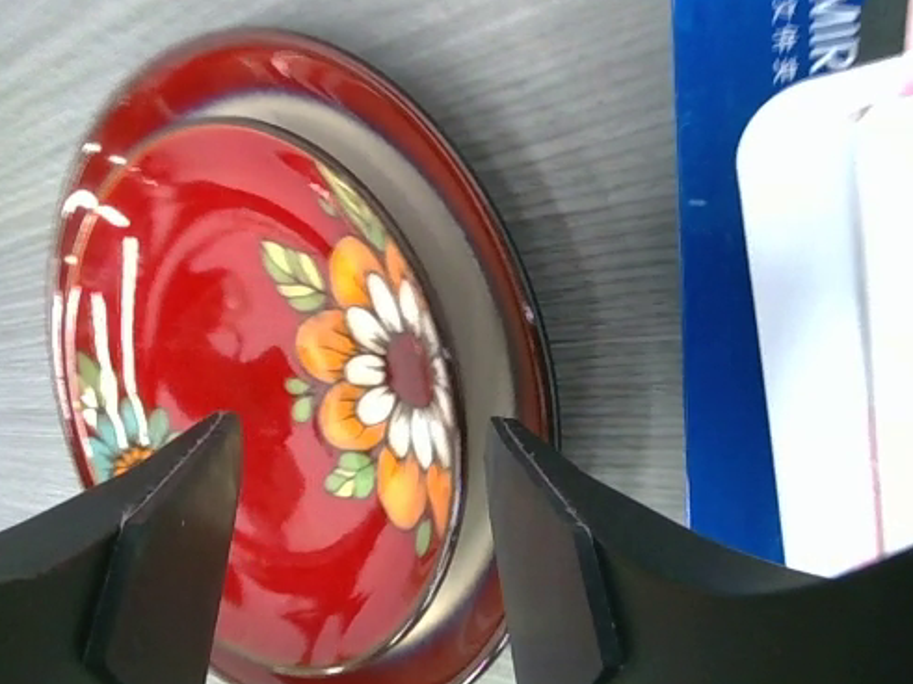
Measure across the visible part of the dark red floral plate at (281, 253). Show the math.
Physical size ≈ 19.0 cm
Edge pixels: (115, 97), (500, 646)
Size in the image = √((500 − 115)² + (646 − 97)²) = 671 px
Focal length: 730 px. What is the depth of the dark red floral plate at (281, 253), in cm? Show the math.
Distance = focal length × physical size / size in the image = 730 × 19.0 / 671 = 20.7 cm
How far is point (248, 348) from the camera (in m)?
0.213
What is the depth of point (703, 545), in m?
0.083
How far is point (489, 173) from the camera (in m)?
0.176
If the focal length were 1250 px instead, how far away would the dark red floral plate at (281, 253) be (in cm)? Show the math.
Distance = focal length × physical size / size in the image = 1250 × 19.0 / 671 = 35.4 cm
